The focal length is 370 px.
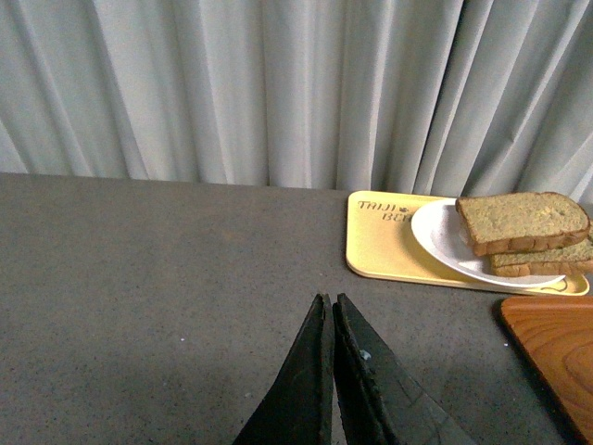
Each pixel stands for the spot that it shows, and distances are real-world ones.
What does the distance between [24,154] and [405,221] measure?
0.73 metres

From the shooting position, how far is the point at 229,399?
34.0cm

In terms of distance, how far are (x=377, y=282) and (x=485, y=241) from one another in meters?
0.14

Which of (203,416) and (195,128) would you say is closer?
(203,416)

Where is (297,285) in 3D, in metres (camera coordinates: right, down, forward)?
(0.002, 0.073, 0.473)

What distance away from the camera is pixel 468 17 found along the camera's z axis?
0.51m

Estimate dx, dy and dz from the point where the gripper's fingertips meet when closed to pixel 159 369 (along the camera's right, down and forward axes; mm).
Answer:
(-144, 120, 264)

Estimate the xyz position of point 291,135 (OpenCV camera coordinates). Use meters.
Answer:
(-0.008, -0.159, 0.641)

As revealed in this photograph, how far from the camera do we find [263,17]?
1.814 feet

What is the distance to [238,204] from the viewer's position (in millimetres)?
655

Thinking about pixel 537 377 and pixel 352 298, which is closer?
pixel 537 377

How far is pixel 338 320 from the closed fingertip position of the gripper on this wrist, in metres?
0.01

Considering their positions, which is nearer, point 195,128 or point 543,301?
point 543,301

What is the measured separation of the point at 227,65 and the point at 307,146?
190 mm

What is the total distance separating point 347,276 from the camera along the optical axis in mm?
487

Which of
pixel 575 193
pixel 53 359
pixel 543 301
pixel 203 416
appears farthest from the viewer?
pixel 575 193

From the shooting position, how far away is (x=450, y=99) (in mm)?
575

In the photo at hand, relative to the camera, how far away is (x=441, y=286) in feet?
1.55

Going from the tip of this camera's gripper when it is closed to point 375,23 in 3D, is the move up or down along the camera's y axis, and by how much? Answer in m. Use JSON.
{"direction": "up", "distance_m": 0.312}

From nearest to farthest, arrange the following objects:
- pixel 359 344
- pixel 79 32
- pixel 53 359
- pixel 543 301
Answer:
pixel 359 344 → pixel 53 359 → pixel 543 301 → pixel 79 32

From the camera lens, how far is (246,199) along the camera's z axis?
0.67 meters

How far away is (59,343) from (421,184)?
595mm

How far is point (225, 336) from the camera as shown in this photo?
40.1 centimetres

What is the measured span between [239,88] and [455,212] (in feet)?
1.34

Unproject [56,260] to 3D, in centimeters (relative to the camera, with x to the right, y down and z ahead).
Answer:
(-33.7, 4.5, 51.4)

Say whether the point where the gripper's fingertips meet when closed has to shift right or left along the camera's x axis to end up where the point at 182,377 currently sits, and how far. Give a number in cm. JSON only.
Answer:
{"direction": "left", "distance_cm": 12.0}

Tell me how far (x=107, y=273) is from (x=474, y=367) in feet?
1.49
